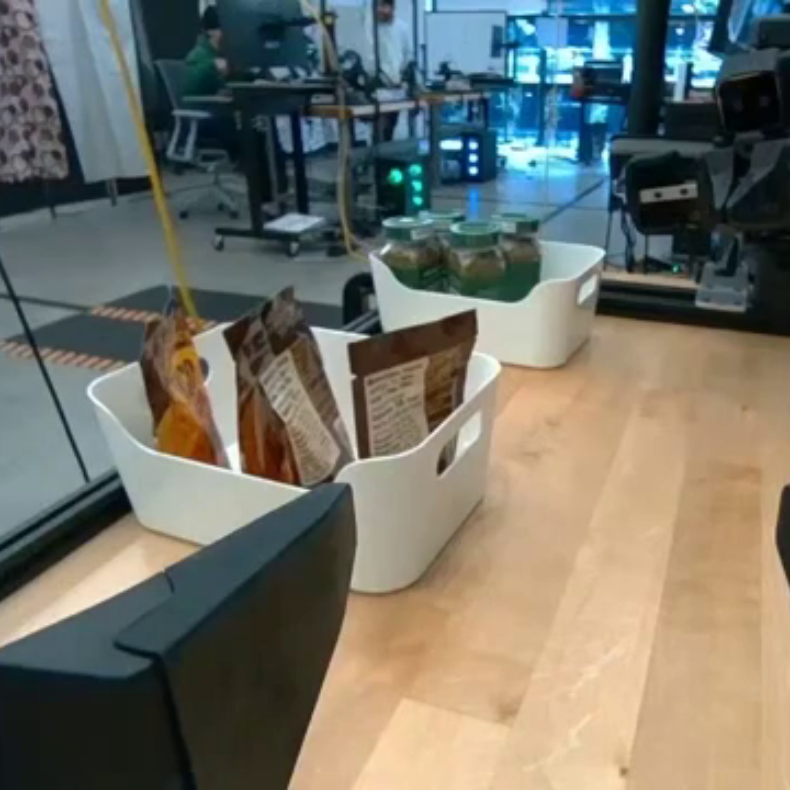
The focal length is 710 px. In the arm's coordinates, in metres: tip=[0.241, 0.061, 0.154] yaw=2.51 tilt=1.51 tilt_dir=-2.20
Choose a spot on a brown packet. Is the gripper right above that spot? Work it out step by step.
Brown packet: at (292, 446)
Where the gripper would land: below the picture
Gap right in the picture ~ -0.107 m
Gap up in the picture ~ 0.202 m
Picture right, in the arm's axes = (cos(yaw), sin(yaw)) = (cos(2.51), sin(2.51)) = (-0.807, 0.590)
Picture up, in the arm's axes = (-sin(yaw), cos(yaw)) = (-0.590, -0.807)
Move = gap right * picture right + gap up * picture up = -0.107 * (-0.807, 0.590) + 0.202 * (-0.590, -0.807) = (-0.033, -0.226) m
Target = tip + move = (0.241, 0.061) + (-0.033, -0.226) = (0.208, -0.165) m
Distance to move = sqrt((-0.033)**2 + (-0.226)**2) = 0.228 m
Lined up (within 0.02 m)? 0.228 >= 0.02, so no
